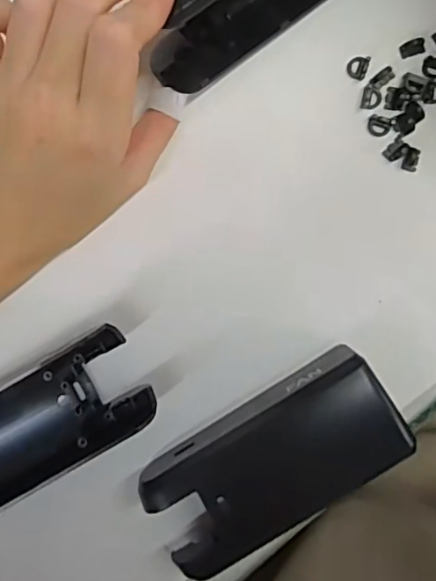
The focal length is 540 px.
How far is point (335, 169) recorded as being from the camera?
24.4 cm

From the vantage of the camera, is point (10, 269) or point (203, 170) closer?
point (10, 269)

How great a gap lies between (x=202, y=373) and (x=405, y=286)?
9.9cm

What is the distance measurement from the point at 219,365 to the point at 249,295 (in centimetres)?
3.4

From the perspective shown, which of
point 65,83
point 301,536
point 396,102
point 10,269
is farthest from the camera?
point 301,536

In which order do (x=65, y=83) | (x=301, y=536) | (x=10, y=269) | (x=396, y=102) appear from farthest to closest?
(x=301, y=536), (x=396, y=102), (x=10, y=269), (x=65, y=83)

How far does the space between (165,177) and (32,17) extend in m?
0.10

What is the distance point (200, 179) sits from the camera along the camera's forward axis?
9.56 inches

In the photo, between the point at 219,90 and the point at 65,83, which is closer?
the point at 65,83

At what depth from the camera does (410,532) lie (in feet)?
0.90

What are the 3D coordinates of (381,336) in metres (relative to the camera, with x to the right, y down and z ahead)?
(0.071, 0.017, 0.254)

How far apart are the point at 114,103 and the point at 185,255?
92 millimetres

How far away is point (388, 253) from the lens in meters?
0.25

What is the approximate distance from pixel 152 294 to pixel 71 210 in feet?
0.19

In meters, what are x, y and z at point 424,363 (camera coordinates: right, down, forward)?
(0.089, 0.029, 0.256)

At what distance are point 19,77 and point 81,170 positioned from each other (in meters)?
0.04

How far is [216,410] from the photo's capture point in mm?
254

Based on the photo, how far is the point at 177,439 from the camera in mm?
253

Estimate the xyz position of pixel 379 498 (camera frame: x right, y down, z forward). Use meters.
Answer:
(0.077, 0.097, 0.298)

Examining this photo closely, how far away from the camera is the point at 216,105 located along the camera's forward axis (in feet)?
0.77

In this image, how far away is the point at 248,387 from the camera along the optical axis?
256 millimetres

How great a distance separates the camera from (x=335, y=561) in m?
0.27
